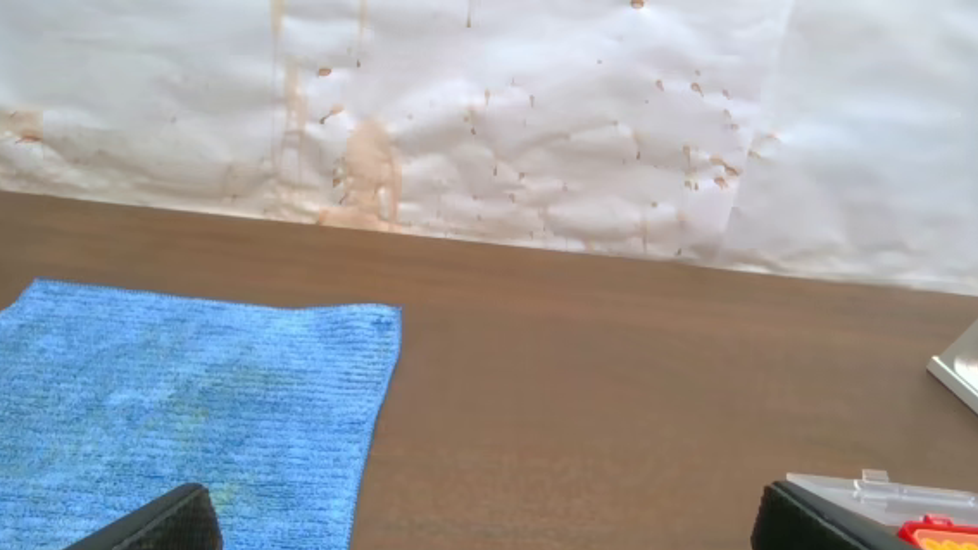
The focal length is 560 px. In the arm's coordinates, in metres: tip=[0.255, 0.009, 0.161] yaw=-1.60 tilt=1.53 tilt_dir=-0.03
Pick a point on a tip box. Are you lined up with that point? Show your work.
Tip box: at (951, 535)
Spot straight below the gripper: below the image
Offset right in the image ≈ 0.221 m
Offset up in the image ≈ 0.114 m
Image right, in the arm's axes = (cos(yaw), sin(yaw)) = (cos(-1.60), sin(-1.60)) = (-0.029, -1.000)
Image up, in the arm's axes = (-sin(yaw), cos(yaw)) = (1.000, -0.029)
Move = offset right × image right + offset up × image up = 0.221 × (-0.029, -1.000) + 0.114 × (1.000, -0.029) = (0.108, -0.224) m
Target = tip + move = (0.255, 0.009) + (0.108, -0.224) = (0.363, -0.215) m
Length of the move = √(0.108² + (-0.224)²) = 0.249 m
Lined up (within 0.02 m)? 0.249 ≥ 0.02, so no
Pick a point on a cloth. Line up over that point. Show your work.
Cloth: at (138, 430)
Spot straight below the gripper: below the image
Offset right in the image ≈ -0.189 m
Offset up in the image ≈ 0.169 m
Image right, in the arm's axes = (cos(yaw), sin(yaw)) = (cos(-1.60), sin(-1.60)) = (-0.029, -1.000)
Image up, in the arm's axes = (-sin(yaw), cos(yaw)) = (1.000, -0.029)
Move = offset right × image right + offset up × image up = -0.189 × (-0.029, -1.000) + 0.169 × (1.000, -0.029) = (0.174, 0.184) m
Target = tip + move = (0.255, 0.009) + (0.174, 0.184) = (0.429, 0.193) m
Length of the move = √(0.174² + 0.184²) = 0.253 m
Lined up before the move (within 0.02 m)? 0.253 ≥ 0.02, so no
